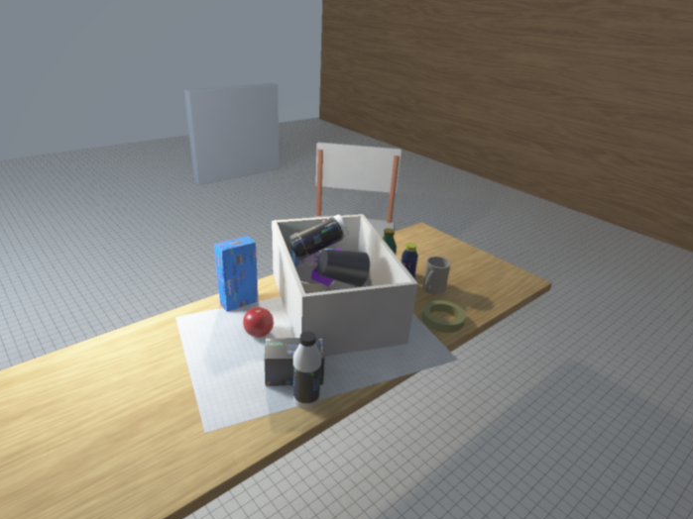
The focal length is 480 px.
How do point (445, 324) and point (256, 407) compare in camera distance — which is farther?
point (445, 324)

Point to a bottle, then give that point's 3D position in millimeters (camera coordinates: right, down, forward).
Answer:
[306, 371], at (-74, 211, 883)

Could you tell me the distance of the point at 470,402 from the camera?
205.0 centimetres

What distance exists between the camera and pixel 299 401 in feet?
3.033

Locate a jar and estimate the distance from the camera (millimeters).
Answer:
(318, 237), 1182 millimeters

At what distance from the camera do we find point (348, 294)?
3.302 feet

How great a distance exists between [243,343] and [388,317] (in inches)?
13.41

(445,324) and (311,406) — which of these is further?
(445,324)

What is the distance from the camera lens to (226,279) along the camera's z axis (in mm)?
1155

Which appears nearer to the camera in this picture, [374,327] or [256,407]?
[256,407]

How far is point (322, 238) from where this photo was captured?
1185 millimetres

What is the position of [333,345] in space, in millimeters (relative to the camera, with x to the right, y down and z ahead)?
(-29, 193, 1063)

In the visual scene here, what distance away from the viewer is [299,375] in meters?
0.892

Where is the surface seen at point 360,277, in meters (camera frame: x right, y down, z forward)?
(0.034, 0.045, 1.151)

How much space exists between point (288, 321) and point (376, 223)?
1.423 m

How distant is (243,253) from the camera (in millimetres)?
1153

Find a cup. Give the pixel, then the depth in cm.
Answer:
[344, 266], 113.3 cm

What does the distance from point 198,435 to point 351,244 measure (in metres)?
0.704

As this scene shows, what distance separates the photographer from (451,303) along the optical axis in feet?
4.100

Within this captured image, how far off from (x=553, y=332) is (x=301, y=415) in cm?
201.5
